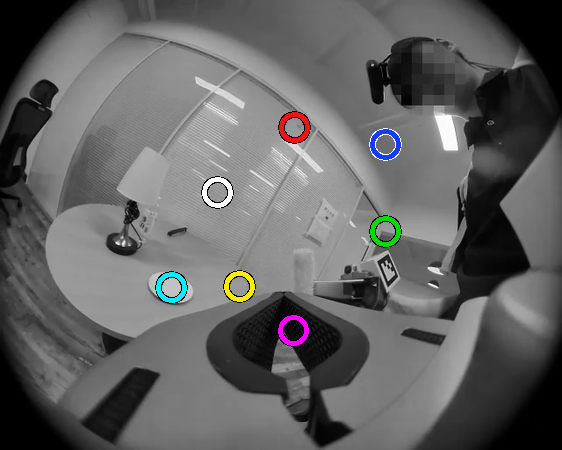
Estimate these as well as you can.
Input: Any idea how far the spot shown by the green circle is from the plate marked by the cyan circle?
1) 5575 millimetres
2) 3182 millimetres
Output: 2
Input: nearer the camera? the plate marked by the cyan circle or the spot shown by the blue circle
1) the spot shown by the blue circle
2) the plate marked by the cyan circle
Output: 2
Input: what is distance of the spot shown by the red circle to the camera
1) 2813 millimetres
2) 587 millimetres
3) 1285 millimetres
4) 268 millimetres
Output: 3
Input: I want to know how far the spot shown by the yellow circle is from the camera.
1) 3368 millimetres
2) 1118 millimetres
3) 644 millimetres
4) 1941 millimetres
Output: 3
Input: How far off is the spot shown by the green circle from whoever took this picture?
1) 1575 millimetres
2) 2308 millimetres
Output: 2
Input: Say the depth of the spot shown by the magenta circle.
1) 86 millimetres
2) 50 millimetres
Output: 1
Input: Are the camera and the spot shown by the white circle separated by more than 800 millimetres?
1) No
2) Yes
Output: 2
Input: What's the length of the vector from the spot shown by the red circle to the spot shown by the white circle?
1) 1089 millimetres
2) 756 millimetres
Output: 1
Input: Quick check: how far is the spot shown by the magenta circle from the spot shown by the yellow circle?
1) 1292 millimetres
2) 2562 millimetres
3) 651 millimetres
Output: 3
